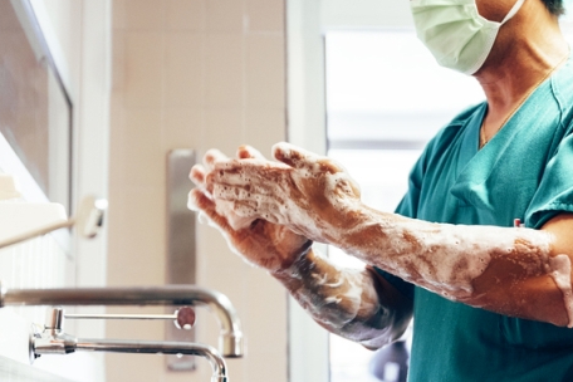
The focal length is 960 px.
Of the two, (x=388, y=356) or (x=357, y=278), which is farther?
(x=388, y=356)

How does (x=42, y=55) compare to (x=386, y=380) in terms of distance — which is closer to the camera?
(x=42, y=55)

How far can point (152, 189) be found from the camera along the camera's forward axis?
8.74 ft

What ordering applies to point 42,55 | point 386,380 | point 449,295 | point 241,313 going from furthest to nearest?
point 386,380
point 241,313
point 42,55
point 449,295

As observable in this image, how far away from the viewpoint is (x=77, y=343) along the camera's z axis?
1.32 metres

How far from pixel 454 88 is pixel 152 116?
1847 mm

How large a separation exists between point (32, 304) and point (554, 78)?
83cm

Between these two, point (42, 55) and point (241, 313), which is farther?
point (241, 313)

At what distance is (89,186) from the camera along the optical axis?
2621mm

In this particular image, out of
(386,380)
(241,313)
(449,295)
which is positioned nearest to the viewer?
(449,295)

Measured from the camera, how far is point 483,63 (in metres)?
1.46

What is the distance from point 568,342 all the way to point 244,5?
5.90ft

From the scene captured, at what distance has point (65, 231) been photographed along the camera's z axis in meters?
2.32

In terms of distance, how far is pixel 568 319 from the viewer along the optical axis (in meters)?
1.10

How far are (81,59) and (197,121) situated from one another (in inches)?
14.1

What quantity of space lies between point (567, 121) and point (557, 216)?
0.19 m

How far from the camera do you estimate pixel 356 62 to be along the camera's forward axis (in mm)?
3929

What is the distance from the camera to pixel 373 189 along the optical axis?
13.5 feet

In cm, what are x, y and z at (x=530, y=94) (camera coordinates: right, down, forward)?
(35, -14, 137)

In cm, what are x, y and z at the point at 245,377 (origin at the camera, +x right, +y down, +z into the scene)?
(-11, 50, 258)

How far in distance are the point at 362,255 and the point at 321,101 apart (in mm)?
1627

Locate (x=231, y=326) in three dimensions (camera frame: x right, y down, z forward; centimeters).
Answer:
(-5, 12, 87)

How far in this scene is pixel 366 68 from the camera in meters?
3.98
